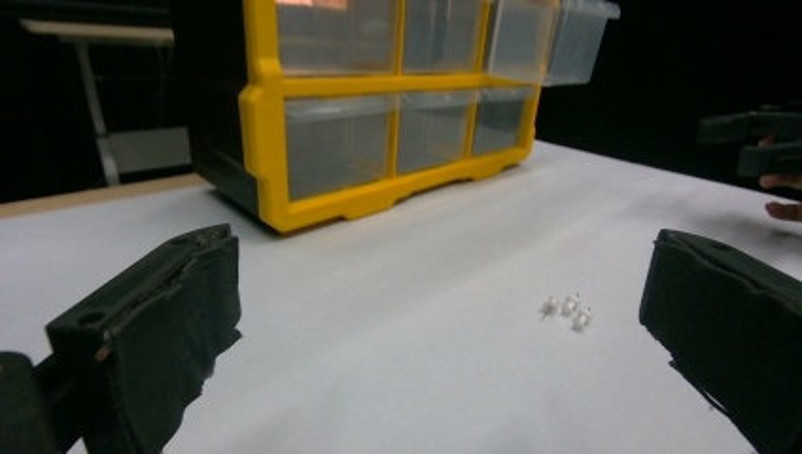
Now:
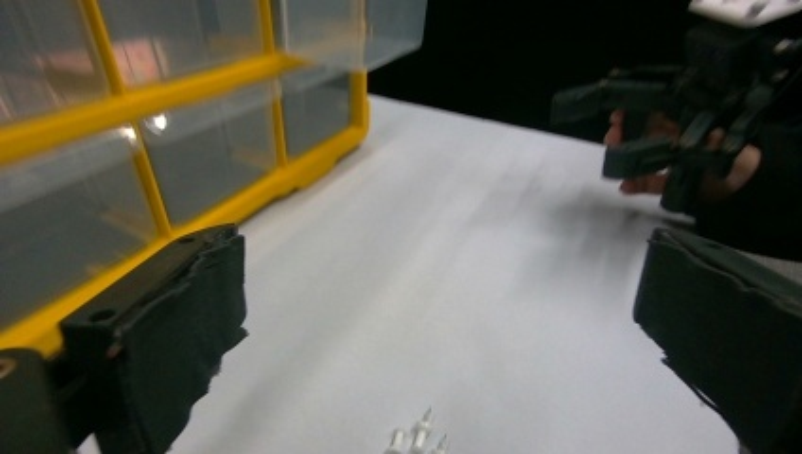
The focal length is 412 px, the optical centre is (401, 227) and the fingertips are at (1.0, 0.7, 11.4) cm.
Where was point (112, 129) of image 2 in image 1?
[384, 94]
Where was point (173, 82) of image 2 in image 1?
[422, 75]
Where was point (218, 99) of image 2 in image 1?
[443, 93]
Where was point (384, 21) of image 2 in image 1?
[564, 57]
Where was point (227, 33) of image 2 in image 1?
[447, 61]
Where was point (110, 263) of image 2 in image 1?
[352, 185]
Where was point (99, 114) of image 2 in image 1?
[382, 81]
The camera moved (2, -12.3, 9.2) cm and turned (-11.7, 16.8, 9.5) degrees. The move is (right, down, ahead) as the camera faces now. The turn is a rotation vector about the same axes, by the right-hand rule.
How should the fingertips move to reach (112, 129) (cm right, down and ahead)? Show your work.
Match in image 1: (384, 94)
Lens distortion: small
With the camera's turn undone = (384, 94) rotated by (11.7, -16.8, -9.5) degrees = (216, -4)
Disparity in y = -4 - 129 = -133 px
Pixels from centre = -4 - 227 = -231 px
Depth = (focal length * move down - pixels from centre * move ahead) / disparity = (412 * (-12.3) - (-231) * 9.2) / (-133) = (-5067.6 - (-2125.2)) / (-133) = -2942.4 / (-133) = 22.1 cm
Right of the camera ≈ -15.7 cm
Down from the camera ≈ -5.3 cm
From the fingertips = (right, down, depth) - fingertips = (-15.7, -5.3, 22.1) - (1.0, 0.7, 11.4) = (-16.7, -6.0, 10.7) cm
If I closed now, would that point be between the fingertips? no
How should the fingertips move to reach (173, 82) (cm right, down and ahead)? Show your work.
Match in image 1: (422, 75)
Lens distortion: small
With the camera's turn undone = (422, 75) rotated by (11.7, -16.8, -9.5) degrees = (257, -30)
Disparity in y = -30 - 82 = -112 px
Pixels from centre = -30 - 227 = -257 px
Depth = (focal length * move down - pixels from centre * move ahead) / disparity = (412 * (-12.3) - (-257) * 9.2) / (-112) = (-5067.6 - (-2364.4)) / (-112) = -2703.2 / (-112) = 24.1 cm
Right of the camera = (x - centre x) * depth / focal length = (173 - 401) * 24.1 / 412 = -13.3 cm
Down from the camera = (y - centre y) * depth / focal length = (82 - 227) * 24.1 / 412 = -8.5 cm
From the fingertips = (right, down, depth) - fingertips = (-13.3, -8.5, 24.1) - (1.0, 0.7, 11.4) = (-14.3, -9.2, 12.7) cm
If I closed now, would that point be between the fingertips? no
